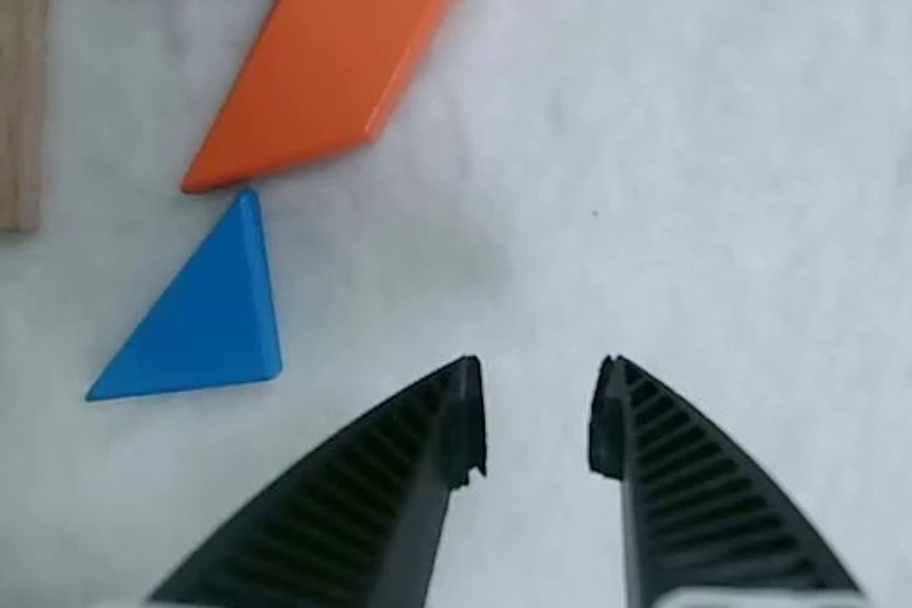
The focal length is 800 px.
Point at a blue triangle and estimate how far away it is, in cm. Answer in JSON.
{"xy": [208, 323], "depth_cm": 14.9}
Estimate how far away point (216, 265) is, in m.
0.148
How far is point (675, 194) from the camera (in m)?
0.157
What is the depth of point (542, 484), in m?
0.163
